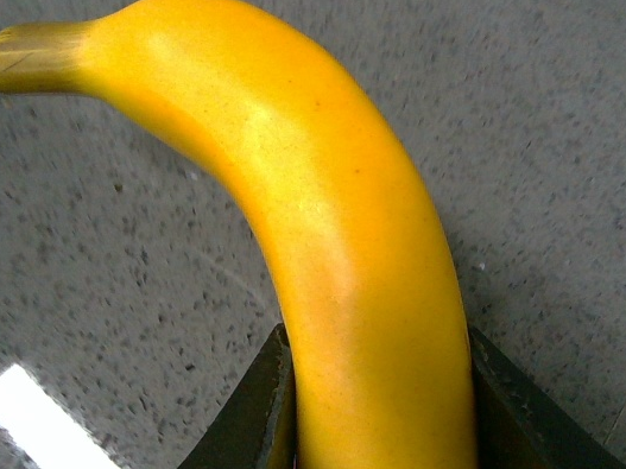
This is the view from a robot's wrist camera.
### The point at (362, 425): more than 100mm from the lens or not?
No.

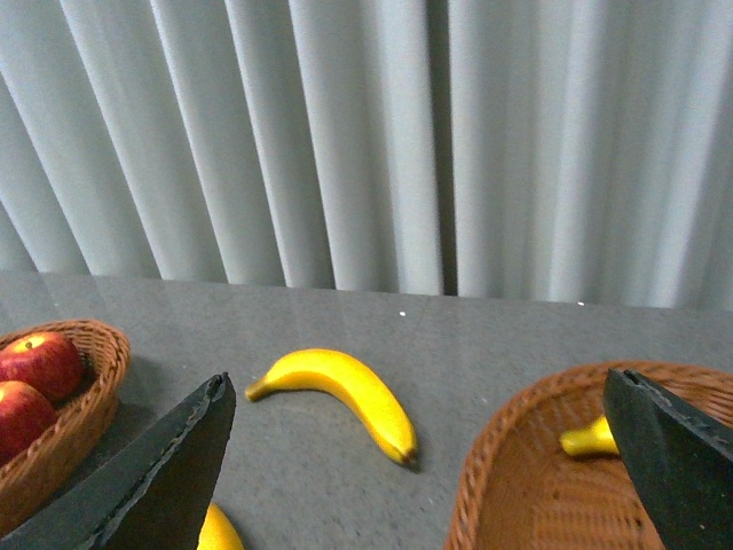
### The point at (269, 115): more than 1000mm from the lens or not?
No.

